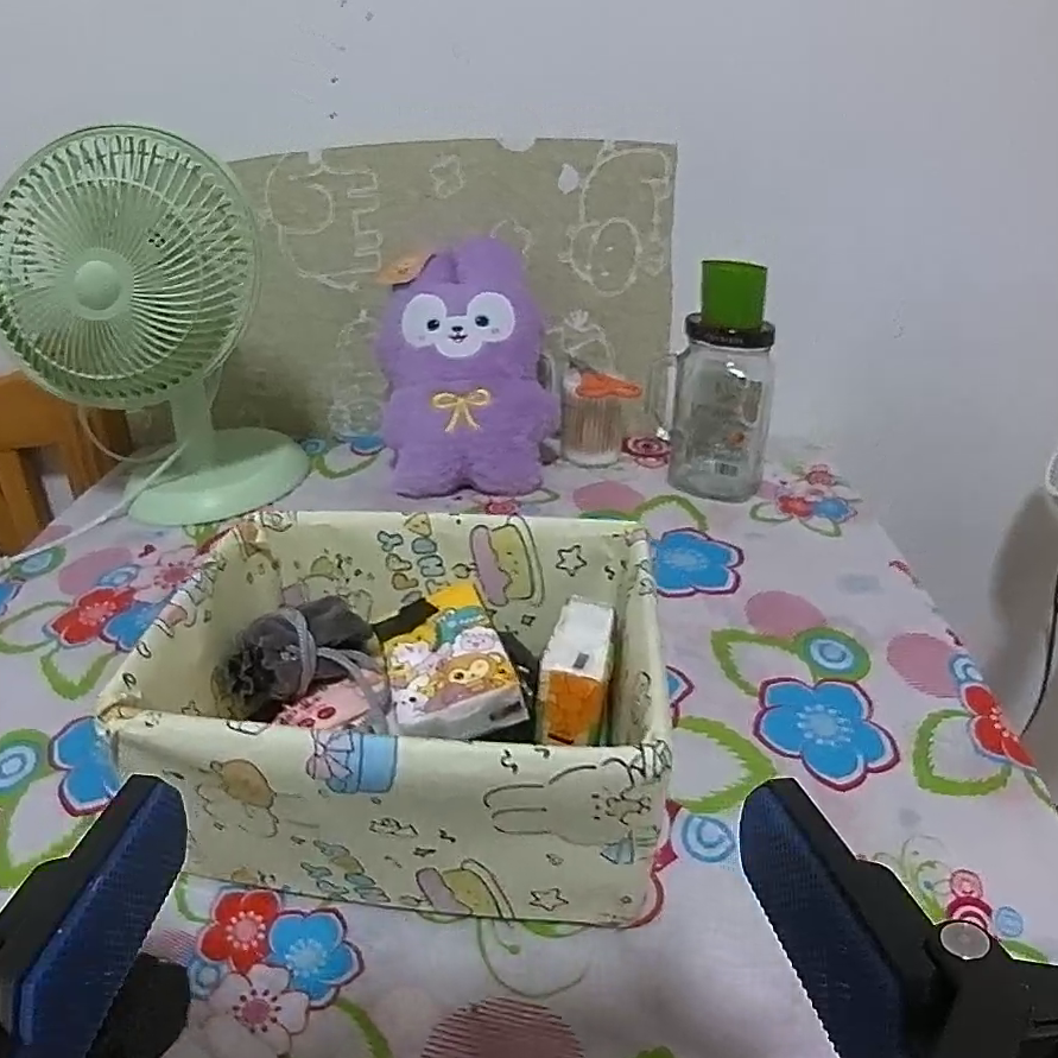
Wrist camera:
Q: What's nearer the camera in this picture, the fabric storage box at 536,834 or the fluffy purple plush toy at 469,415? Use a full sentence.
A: From the camera's viewpoint, the closer of the fabric storage box at 536,834 and the fluffy purple plush toy at 469,415 is the fabric storage box.
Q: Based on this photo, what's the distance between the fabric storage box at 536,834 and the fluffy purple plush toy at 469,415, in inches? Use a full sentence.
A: Taking depth into account, the fabric storage box at 536,834 and the fluffy purple plush toy at 469,415 are 15.3 inches apart.
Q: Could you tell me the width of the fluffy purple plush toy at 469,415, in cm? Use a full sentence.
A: The physical width of the fluffy purple plush toy at 469,415 comes out to 12.3 centimeters.
